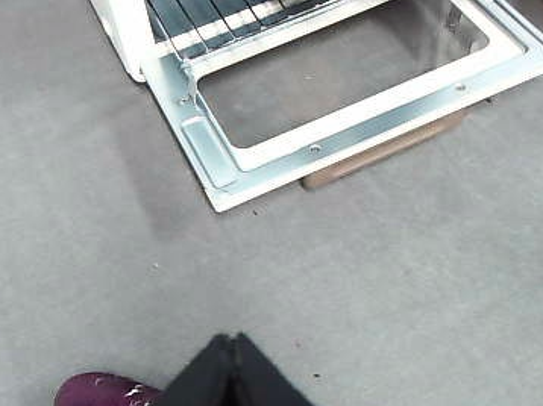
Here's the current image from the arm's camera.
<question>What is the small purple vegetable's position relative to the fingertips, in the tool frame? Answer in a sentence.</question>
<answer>Shift 3.0 inches to the left, 7.2 inches down and 9.8 inches forward.</answer>
